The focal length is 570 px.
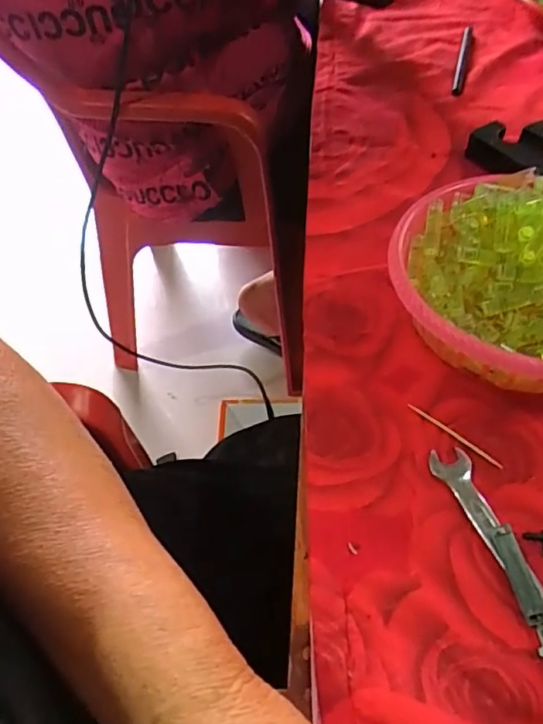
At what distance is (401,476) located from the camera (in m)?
0.315

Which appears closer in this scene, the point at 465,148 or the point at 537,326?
the point at 537,326

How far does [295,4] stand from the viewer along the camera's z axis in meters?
0.691

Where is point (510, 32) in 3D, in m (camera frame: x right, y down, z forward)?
(0.267, -0.367, 0.633)

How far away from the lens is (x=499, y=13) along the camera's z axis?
0.666 m

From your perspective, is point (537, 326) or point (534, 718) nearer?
point (534, 718)

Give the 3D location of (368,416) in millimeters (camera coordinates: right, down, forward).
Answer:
(58, 33, 338)

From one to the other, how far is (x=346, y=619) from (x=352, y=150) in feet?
1.269

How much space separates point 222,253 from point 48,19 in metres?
0.630

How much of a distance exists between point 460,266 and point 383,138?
200mm

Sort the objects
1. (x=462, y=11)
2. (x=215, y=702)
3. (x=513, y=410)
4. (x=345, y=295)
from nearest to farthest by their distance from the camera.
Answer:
(x=215, y=702) < (x=513, y=410) < (x=345, y=295) < (x=462, y=11)

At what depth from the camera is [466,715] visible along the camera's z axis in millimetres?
247

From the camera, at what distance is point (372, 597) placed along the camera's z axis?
10.92 inches

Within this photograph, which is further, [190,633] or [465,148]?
[465,148]

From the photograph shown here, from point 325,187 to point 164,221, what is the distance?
31.7cm

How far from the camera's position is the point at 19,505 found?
0.214m

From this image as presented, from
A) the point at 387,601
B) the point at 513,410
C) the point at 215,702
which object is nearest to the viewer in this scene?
the point at 215,702

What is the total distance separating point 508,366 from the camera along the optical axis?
0.311 meters

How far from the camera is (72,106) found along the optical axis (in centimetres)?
58.8

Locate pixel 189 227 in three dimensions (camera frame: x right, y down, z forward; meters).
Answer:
(-0.107, -0.175, 0.734)

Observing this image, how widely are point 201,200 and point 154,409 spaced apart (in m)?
0.435

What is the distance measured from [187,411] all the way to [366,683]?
735 millimetres

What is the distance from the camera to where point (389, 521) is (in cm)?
29.9
